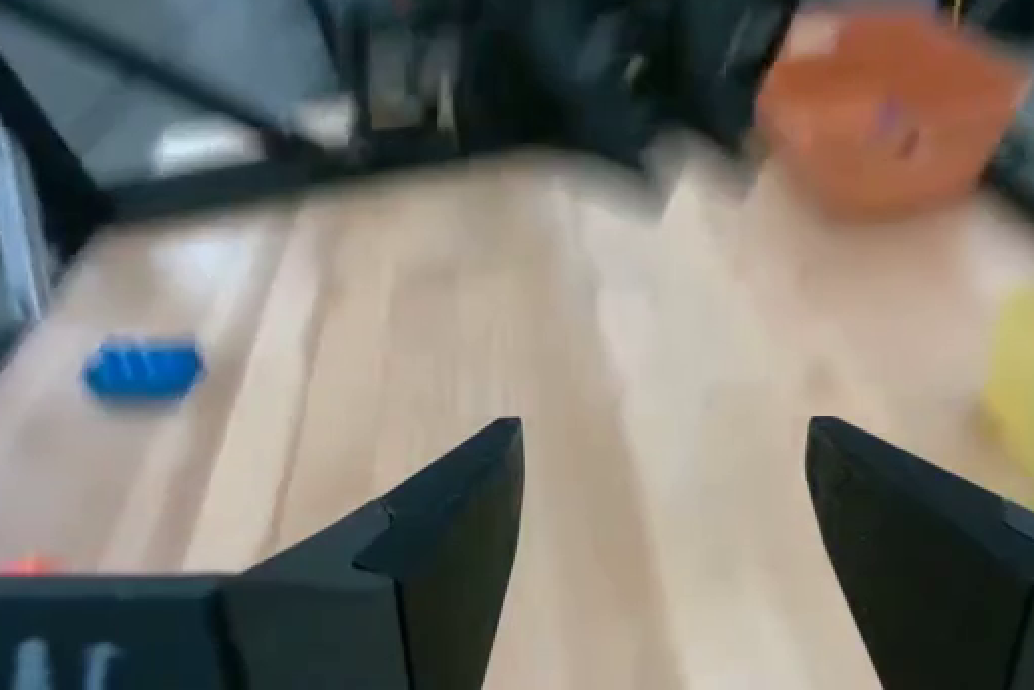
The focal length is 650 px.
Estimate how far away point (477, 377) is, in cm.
39.3
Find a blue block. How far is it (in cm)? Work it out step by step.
Location: (139, 371)
Edges: (142, 340), (142, 401)
Apparent size = 401 - 340 = 61 px
Actual size ≈ 3.9 cm
Depth = focal length · actual size / apparent size = 650 · 3.9 / 61 = 41.6 cm
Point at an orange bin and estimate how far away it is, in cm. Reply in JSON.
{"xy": [890, 97], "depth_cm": 55.8}
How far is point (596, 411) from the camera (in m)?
0.36
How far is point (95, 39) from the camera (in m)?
0.47
